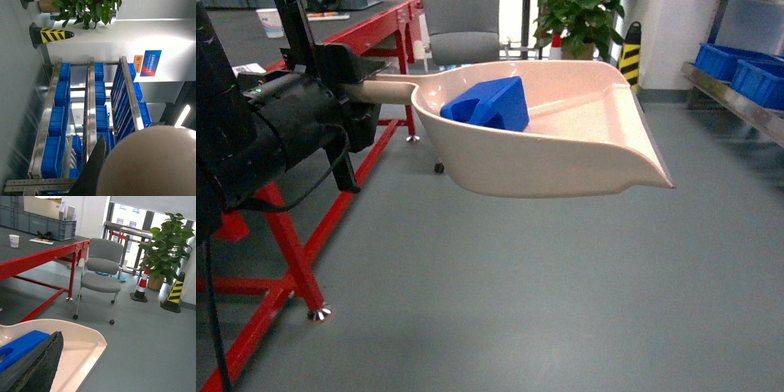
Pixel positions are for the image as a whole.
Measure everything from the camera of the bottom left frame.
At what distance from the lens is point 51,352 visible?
0.285 ft

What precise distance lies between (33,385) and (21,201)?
2.423m

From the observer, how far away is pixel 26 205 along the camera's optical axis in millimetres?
2040

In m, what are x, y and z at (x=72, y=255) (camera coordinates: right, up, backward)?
(-0.297, 0.462, -2.174)

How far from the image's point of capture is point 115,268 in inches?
87.91

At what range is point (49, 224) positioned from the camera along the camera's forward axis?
1979mm

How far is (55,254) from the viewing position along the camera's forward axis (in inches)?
66.14

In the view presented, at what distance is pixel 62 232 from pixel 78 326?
1.822 metres

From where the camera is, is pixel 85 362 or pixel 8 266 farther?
pixel 8 266

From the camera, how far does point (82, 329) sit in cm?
38.0

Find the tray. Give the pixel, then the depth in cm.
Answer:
(76, 355), 35.5 cm

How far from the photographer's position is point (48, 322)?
0.379 m

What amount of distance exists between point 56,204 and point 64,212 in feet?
0.535

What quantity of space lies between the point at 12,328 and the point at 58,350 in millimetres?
287

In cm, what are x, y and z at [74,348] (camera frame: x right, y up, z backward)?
(-4.8, -11.4, -37.3)

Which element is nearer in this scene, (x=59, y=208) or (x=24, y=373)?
(x=24, y=373)

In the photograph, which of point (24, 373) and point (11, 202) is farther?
point (11, 202)

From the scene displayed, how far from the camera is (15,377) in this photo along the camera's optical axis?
2.81 inches
